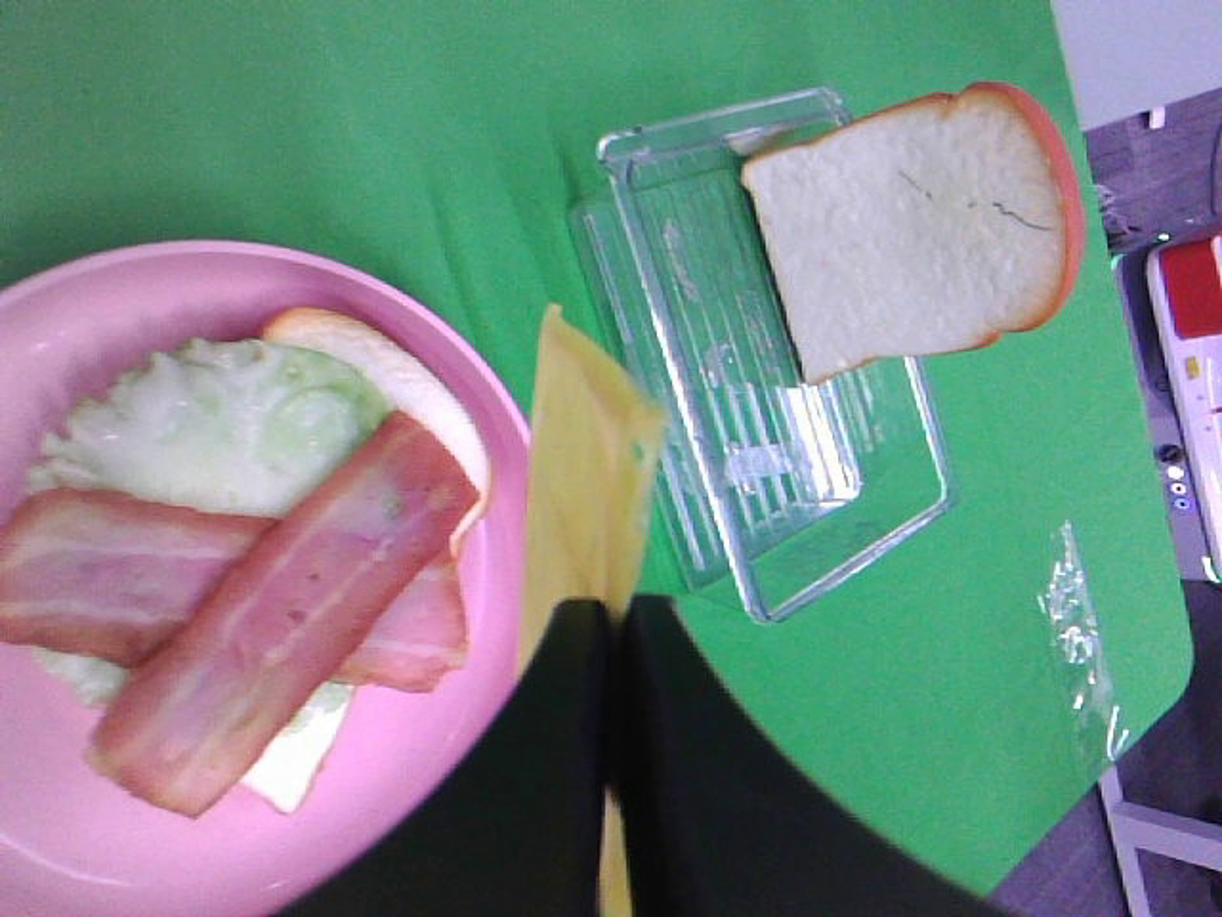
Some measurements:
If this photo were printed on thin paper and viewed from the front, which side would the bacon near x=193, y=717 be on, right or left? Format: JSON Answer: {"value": "left"}
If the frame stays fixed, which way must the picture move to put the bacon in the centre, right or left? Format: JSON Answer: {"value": "right"}
